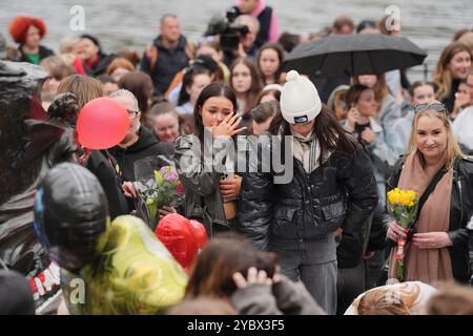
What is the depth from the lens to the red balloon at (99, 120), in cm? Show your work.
Edges: (76, 123), (130, 123)
Real span across the line of sight: about 25.5 cm
Apparent span = 130 - 76 = 54 px
Focal length: about 1940 px
Depth = focal length * real span / apparent span = 1940 * 25.5 / 54 = 916.1 cm
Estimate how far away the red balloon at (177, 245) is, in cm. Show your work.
Edges: (160, 219), (194, 261)
Real span across the line of sight: about 22.8 cm
Apparent span = sqrt((194 - 160)^2 + (261 - 219)^2) = 54 px
Depth = focal length * real span / apparent span = 1940 * 22.8 / 54 = 819.1 cm
